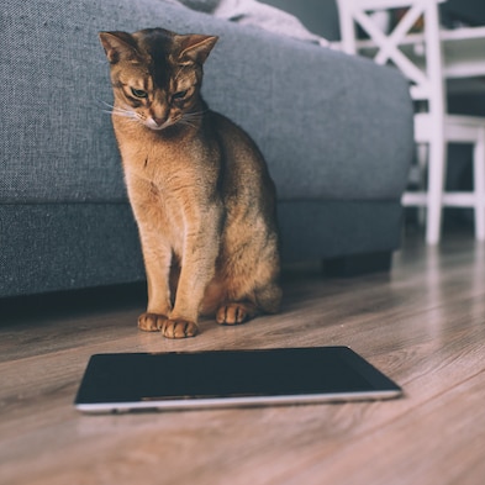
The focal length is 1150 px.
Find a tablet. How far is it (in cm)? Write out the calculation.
Location: (228, 379)
Edge pixels: (80, 384), (399, 386)
Apparent span = √((399 − 80)² + (386 − 384)²) = 319 px
True span ≈ 24.2 cm
Depth = focal length × true span ÷ apparent span = 1150 × 24.2 ÷ 319 = 87.2 cm
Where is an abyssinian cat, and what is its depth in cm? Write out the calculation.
Location: (190, 186)
Edge pixels: (148, 31), (230, 322)
Apparent span = √((230 − 148)² + (322 − 31)²) = 302 px
True span ≈ 26.4 cm
Depth = focal length × true span ÷ apparent span = 1150 × 26.4 ÷ 302 = 100.5 cm
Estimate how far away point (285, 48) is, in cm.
121.5
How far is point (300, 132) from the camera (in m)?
1.224
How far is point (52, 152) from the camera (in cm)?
102.3
